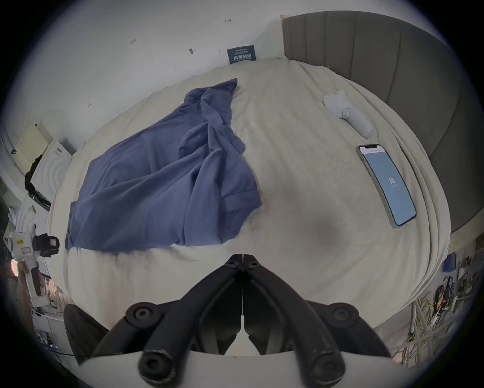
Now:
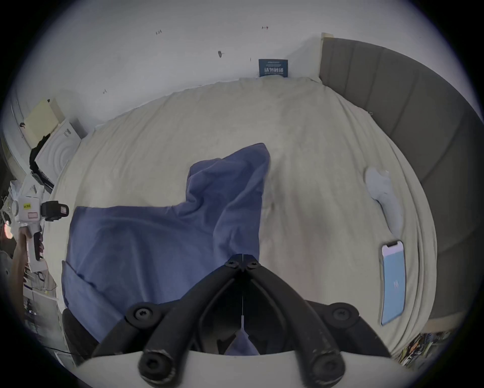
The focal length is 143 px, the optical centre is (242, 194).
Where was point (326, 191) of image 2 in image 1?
[288, 115]
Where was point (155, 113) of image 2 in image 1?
[139, 109]
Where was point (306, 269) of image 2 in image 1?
[281, 168]
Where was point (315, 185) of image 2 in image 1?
[277, 113]
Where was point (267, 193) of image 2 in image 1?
[236, 124]
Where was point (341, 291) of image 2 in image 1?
[328, 186]
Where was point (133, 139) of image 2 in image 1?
[122, 130]
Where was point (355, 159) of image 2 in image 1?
[314, 95]
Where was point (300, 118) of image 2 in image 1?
[263, 80]
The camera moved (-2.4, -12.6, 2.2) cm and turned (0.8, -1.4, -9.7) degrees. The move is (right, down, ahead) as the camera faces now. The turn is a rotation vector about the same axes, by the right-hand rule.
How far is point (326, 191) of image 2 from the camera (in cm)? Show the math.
Match in image 1: (288, 115)
Lens distortion: too large to triangulate
Depth by eye ≈ 21.6 cm
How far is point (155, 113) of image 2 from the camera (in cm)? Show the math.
Match in image 1: (139, 109)
Lens distortion: too large to triangulate
Depth by eye ≈ 50.7 cm
